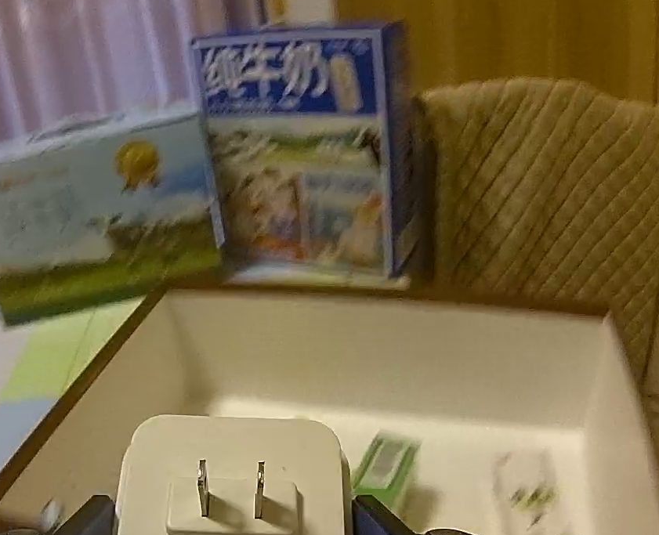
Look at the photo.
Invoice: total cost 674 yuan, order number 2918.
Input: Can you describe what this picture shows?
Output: A white plug adapter is held over an open white box with a few small items in it, with two printed cartons, a quilted chair and curtains behind.
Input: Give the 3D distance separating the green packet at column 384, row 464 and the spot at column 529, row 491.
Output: 12.5 cm
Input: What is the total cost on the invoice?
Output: 674 yuan
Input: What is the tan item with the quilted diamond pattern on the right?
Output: A padded chair back
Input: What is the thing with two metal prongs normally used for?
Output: Plugging into a power outlet
